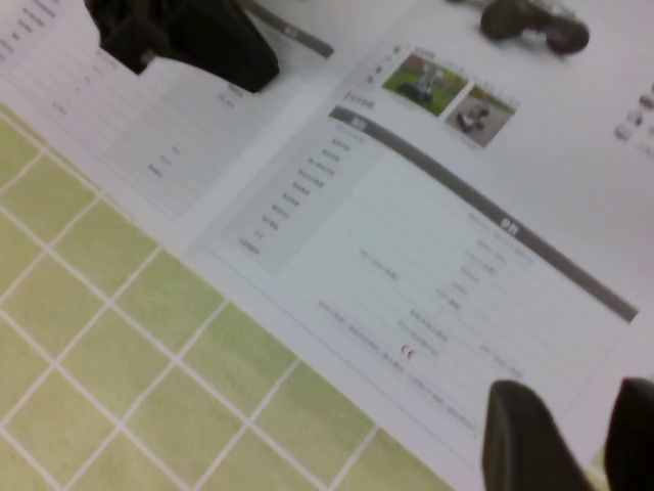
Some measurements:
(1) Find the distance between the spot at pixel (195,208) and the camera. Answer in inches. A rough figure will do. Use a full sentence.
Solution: From the lens, the spot at pixel (195,208) is about 13 in away.
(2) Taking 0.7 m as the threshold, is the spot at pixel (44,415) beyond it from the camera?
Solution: No.
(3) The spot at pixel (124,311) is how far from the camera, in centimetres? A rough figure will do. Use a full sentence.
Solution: In camera coordinates, the spot at pixel (124,311) has a depth of 32 cm.
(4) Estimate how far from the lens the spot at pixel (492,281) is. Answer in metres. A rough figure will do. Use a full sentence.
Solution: The spot at pixel (492,281) is at a depth of 0.30 m.
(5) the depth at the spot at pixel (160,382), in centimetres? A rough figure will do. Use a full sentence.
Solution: The spot at pixel (160,382) is at a depth of 31 cm.
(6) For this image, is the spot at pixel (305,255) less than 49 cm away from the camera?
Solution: Yes.
